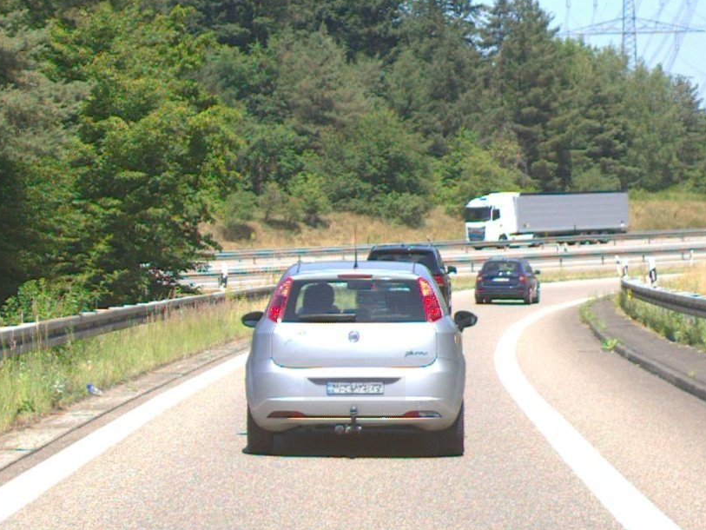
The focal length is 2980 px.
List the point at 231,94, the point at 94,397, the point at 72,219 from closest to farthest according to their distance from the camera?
the point at 94,397 → the point at 72,219 → the point at 231,94

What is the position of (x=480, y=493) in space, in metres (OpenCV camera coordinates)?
(0.82, 1.46, 19.17)

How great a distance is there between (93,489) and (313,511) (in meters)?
1.97

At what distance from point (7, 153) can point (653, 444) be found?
25970 mm

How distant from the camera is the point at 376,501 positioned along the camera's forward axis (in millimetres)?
18316

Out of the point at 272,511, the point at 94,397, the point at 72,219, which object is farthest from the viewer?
the point at 72,219

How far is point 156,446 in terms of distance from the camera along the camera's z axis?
75.7 ft

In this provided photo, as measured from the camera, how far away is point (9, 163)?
165 ft

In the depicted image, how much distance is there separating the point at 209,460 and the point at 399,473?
6.17ft

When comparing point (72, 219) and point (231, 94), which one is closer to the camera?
point (72, 219)

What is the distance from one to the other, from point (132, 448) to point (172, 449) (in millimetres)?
308

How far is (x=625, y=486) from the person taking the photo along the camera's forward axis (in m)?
19.6

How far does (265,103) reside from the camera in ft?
236

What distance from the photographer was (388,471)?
20.8 metres

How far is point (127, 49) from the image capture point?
63.0 metres

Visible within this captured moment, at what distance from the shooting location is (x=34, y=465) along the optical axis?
20.6 metres

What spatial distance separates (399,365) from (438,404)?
395 mm

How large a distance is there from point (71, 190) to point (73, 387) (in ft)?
89.8

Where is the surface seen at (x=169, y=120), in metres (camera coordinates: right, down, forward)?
(-3.81, -2.98, 61.83)

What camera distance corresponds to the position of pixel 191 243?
222 feet

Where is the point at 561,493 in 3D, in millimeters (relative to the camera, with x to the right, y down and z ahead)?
(1340, 1458, 19087)
